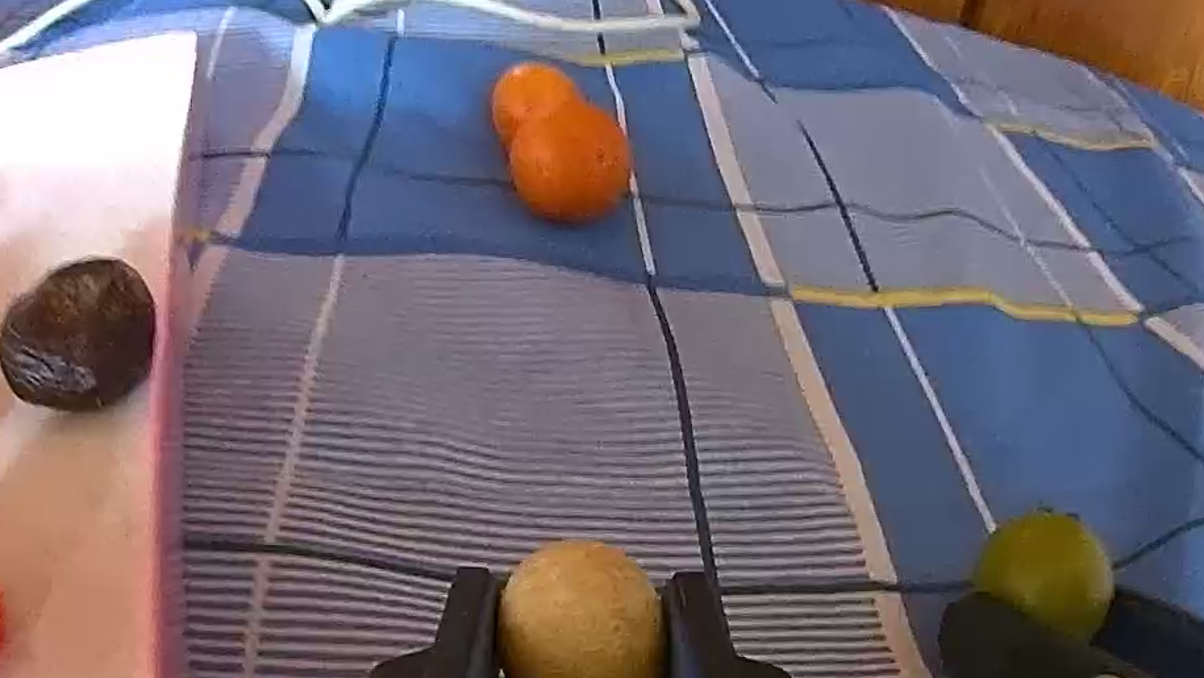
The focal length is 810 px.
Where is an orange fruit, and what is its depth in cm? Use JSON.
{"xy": [571, 166], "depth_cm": 24.3}
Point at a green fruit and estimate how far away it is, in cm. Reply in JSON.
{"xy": [1040, 565], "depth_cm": 14.3}
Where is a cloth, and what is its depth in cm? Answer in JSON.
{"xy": [915, 279], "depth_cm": 26.3}
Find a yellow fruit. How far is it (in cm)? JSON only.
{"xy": [579, 624], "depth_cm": 10.6}
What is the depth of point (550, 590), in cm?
10.8
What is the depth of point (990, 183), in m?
0.32
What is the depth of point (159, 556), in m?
0.12
